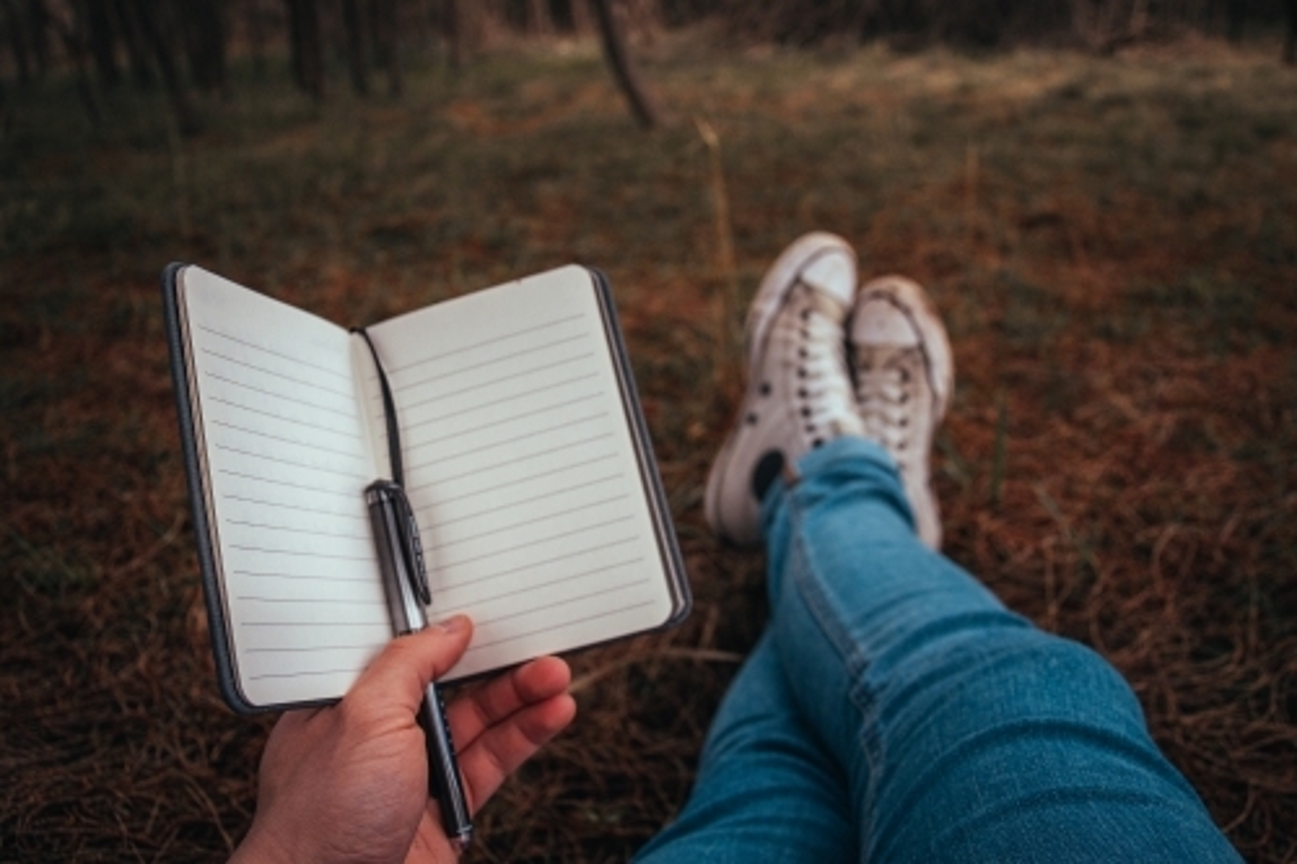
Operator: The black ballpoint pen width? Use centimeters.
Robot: 1.1
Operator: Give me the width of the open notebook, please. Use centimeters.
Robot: 17.2
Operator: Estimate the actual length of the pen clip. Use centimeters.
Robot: 4.3
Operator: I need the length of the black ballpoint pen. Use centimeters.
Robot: 13.2
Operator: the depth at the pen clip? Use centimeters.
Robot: 38.5
